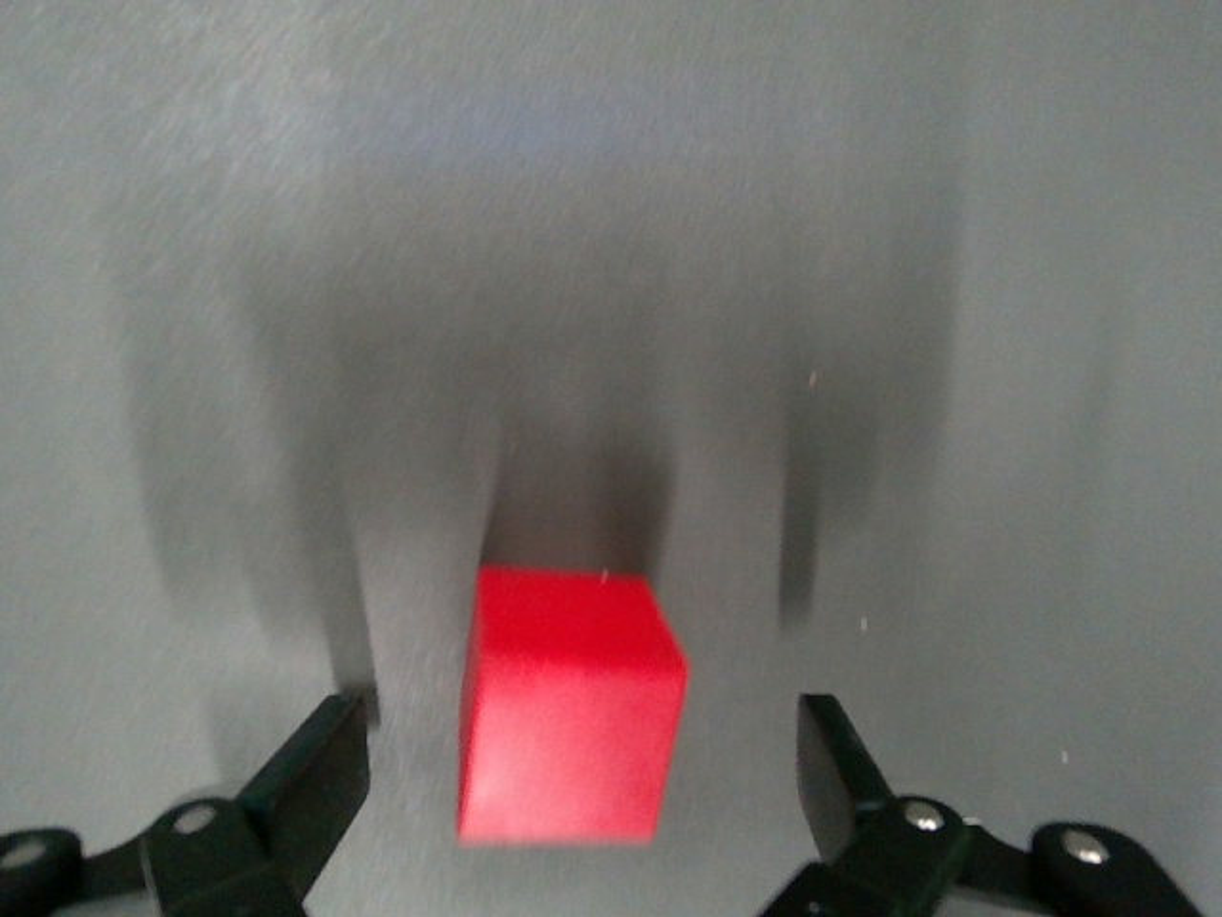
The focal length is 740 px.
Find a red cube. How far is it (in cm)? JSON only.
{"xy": [575, 688], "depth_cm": 12.2}
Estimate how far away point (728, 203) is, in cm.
14.2
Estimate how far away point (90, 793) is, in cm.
15.0
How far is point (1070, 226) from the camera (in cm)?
15.7
